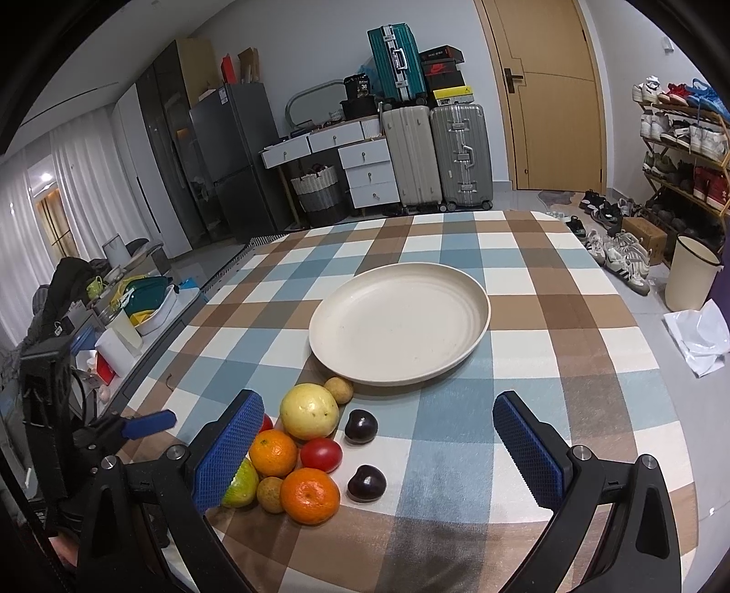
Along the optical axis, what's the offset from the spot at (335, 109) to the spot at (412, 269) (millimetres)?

around -1549 mm

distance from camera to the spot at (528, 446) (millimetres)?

around 76 mm

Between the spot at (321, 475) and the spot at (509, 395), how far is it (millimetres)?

around 147 mm

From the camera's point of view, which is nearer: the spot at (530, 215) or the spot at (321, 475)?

the spot at (321, 475)

